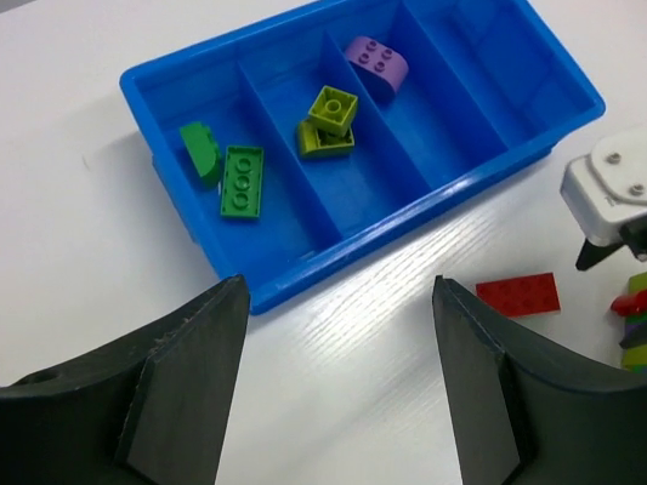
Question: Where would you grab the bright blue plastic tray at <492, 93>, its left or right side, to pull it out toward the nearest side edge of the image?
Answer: right

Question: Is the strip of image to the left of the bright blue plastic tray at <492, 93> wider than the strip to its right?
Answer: yes

